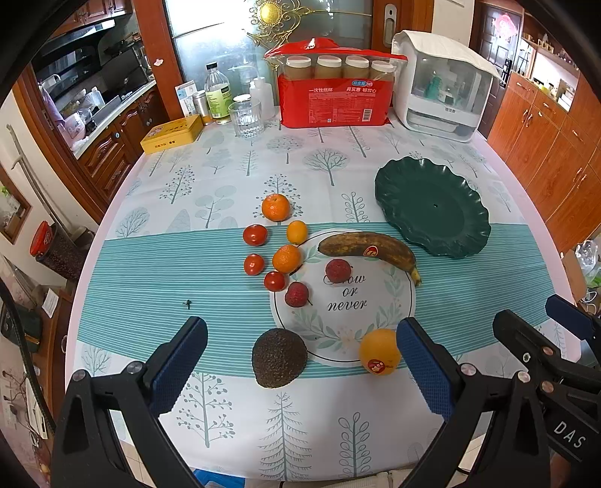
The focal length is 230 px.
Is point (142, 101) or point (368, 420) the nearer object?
point (368, 420)

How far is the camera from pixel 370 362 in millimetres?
223

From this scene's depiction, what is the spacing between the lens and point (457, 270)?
311 mm

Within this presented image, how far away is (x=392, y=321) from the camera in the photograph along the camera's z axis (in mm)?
281

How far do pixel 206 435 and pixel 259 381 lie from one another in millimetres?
120

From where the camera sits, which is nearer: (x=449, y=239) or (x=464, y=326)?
(x=464, y=326)

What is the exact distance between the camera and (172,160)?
509mm

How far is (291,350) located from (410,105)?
61.1cm

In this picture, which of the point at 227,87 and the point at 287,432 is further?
the point at 227,87

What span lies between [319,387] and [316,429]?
5.5cm

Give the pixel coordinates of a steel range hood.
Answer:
(75, 38)

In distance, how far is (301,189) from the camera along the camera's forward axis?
413 mm

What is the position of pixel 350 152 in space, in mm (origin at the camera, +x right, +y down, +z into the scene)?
(114, -226, 470)

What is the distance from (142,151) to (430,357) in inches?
79.08

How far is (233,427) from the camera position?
0.717 ft

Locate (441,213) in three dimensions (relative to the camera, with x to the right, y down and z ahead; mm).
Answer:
(259, -74, 360)

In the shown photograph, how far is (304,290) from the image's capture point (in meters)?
0.29

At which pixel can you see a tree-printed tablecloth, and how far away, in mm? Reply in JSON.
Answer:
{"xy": [225, 176], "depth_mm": 445}

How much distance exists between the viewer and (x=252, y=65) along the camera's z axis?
516 millimetres
